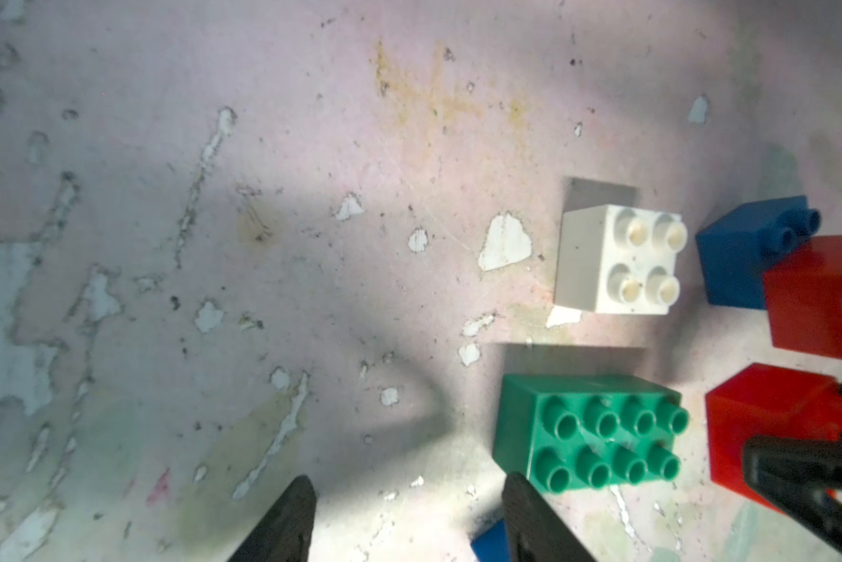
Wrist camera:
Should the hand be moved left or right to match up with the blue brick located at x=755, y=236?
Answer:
right
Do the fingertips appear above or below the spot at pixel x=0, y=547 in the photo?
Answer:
above
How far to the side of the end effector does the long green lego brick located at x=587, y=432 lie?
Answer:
right 5.9cm
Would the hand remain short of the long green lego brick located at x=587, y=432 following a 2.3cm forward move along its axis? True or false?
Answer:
false
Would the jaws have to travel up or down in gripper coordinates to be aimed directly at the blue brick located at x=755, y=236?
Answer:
up
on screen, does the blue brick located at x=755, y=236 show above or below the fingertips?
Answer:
above
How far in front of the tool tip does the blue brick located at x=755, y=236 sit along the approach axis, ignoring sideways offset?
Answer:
5.2cm
